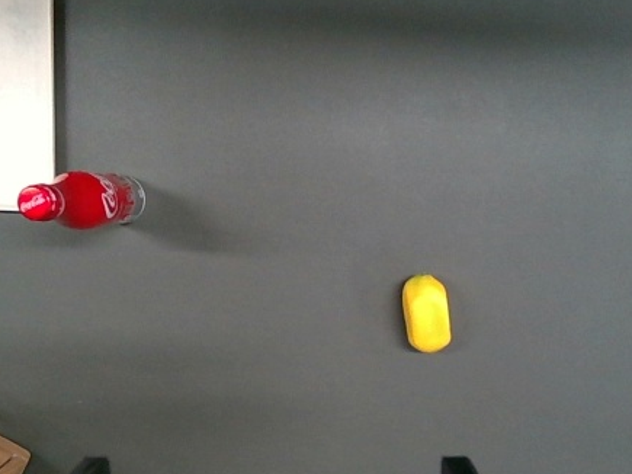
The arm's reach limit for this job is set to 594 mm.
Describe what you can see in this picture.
A red Coca-Cola bottle and a small yellow object sit on a plain grey surface, with parts of a pale panel, a brown object and dark gripper tips at the edges.
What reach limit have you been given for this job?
My reach limit for this job is 594 mm.
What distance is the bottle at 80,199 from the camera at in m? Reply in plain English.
The bottle at 80,199 appears at a camera distance of 0.461 meters.
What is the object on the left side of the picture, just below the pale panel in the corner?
It is a red Coca-Cola bottle.
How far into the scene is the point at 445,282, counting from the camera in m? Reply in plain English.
The point at 445,282 appears at a camera distance of 0.608 meters.
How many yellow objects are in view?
Just one.
